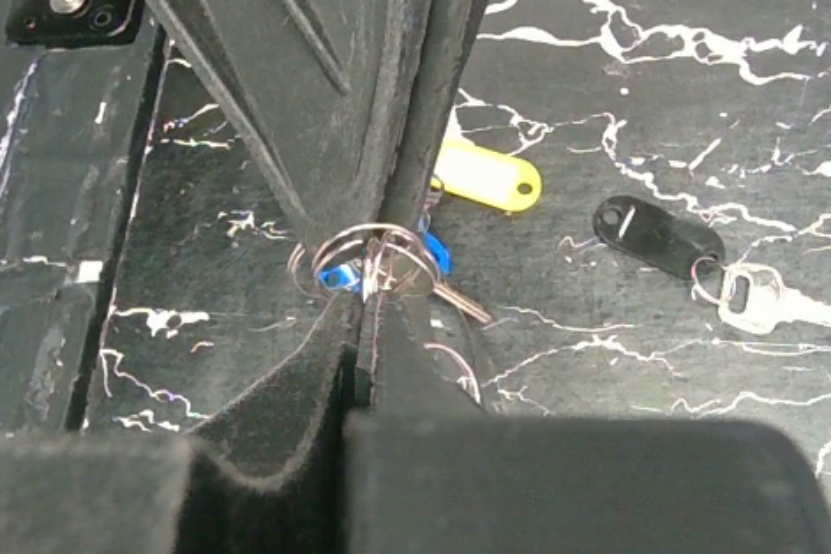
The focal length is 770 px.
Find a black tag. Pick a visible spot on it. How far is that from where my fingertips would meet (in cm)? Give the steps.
Where the fingertips would meet: pixel (364, 307), depth ≈ 14.9 cm
Black tag: pixel (639, 230), depth ≈ 28.7 cm
Ahead = object depth − fingertip depth = 28.7 − 14.9 = 13.8 cm
Right of the fingertips ≈ 9.6 cm
Down from the fingertips ≈ -1.2 cm
Distance = √(ahead² + right² + down²) = √(13.8² + 9.6² + (-1.2)²) = 16.9 cm
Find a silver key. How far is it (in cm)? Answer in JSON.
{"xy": [775, 304], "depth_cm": 26.9}
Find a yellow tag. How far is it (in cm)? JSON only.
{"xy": [484, 177], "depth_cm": 30.6}
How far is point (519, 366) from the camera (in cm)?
27.9
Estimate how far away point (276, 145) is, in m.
0.152
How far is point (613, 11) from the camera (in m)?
0.326
